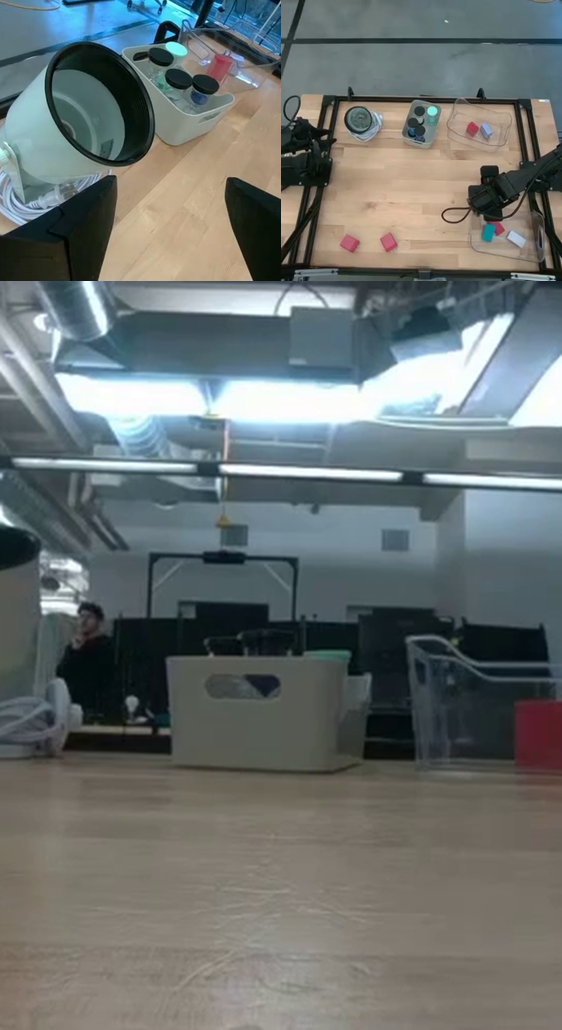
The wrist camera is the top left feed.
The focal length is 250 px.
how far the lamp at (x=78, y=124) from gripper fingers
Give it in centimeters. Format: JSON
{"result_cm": 21.0}

